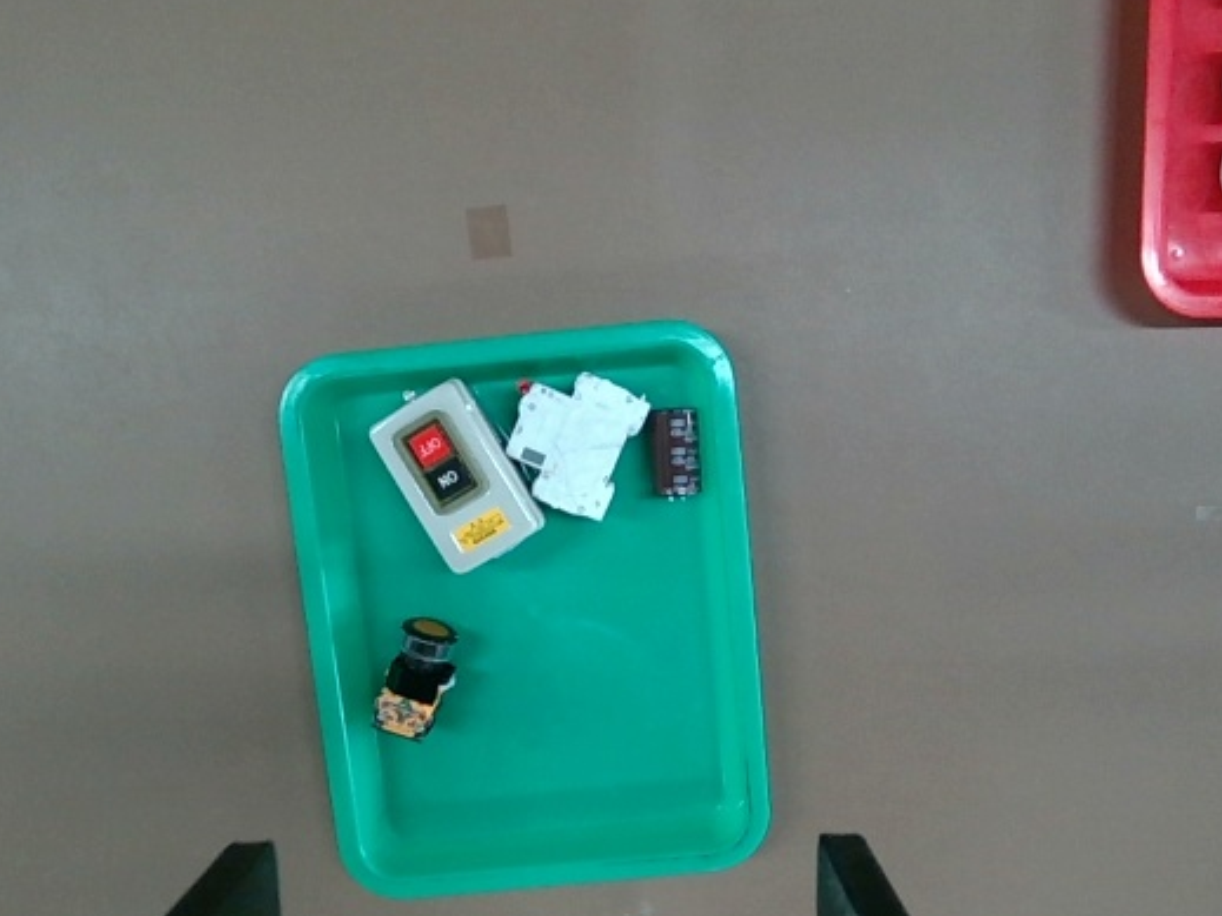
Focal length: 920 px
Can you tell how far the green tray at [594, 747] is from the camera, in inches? Approximately 22.5 inches.
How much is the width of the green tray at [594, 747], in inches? Approximately 10.2 inches.
